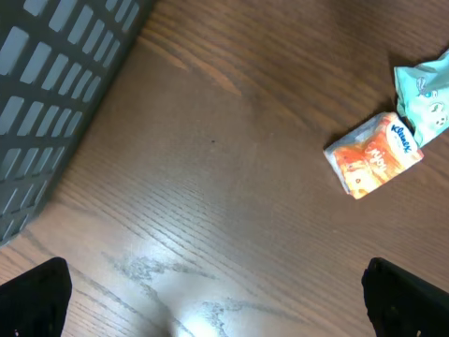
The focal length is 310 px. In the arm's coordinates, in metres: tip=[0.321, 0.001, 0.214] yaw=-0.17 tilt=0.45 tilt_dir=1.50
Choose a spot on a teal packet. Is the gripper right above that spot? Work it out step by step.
Teal packet: at (442, 87)
Spot straight below the gripper: (222, 200)
Gap right in the image ≈ 0.195 m
Gap up in the image ≈ 0.107 m
Image right, in the arm's axes = (cos(yaw), sin(yaw)) = (cos(-0.17), sin(-0.17)) = (0.986, -0.169)
Image up, in the arm's axes = (-sin(yaw), cos(yaw)) = (0.169, 0.986)
Move = gap right · image right + gap up · image up = 0.195 · (0.986, -0.169) + 0.107 · (0.169, 0.986) = (0.210, 0.073) m
Target = tip + move = (0.321, 0.001) + (0.210, 0.073) = (0.531, 0.074) m
Distance to move = √(0.210² + 0.073²) = 0.222 m
Lined up (within 0.02 m)? 0.222 ≥ 0.02, so no
